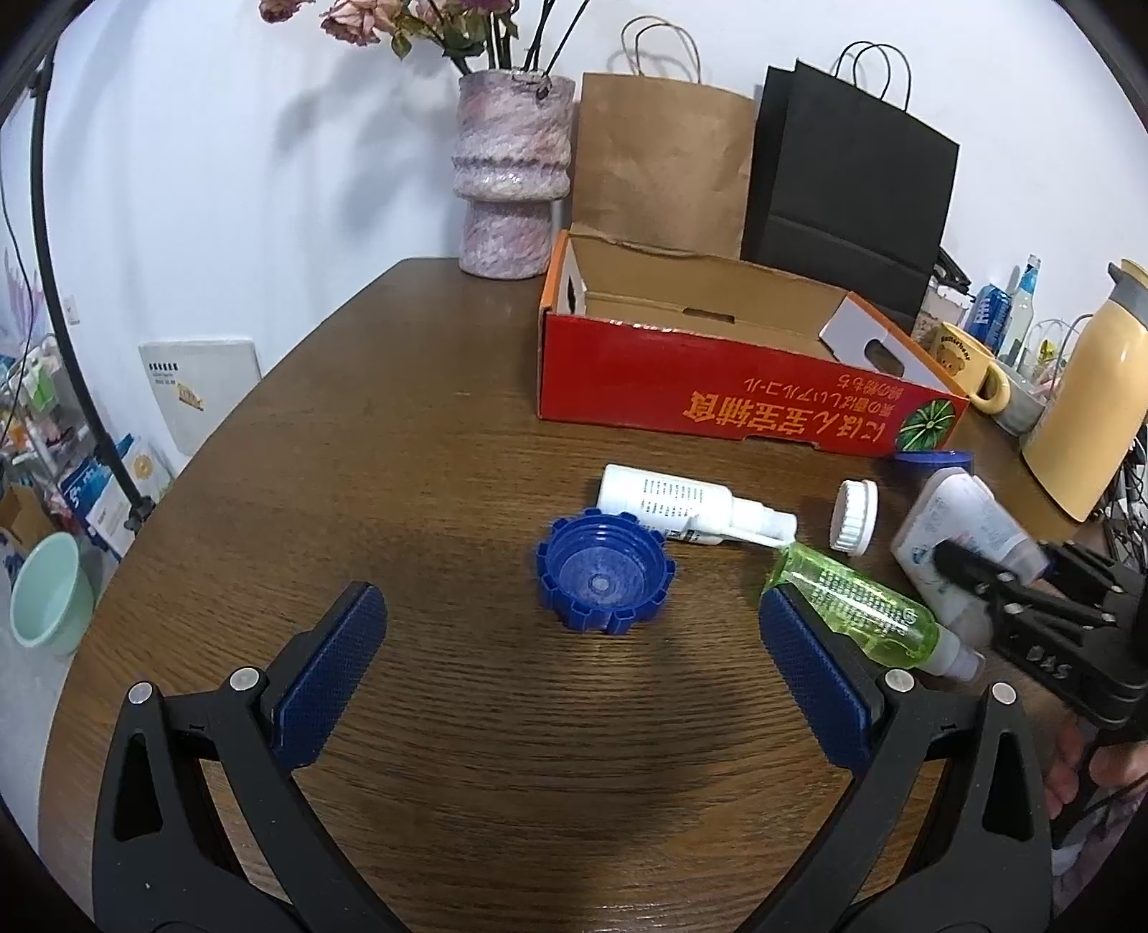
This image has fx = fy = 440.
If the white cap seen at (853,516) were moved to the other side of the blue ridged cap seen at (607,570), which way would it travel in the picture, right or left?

left

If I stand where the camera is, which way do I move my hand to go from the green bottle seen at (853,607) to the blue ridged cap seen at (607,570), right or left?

left

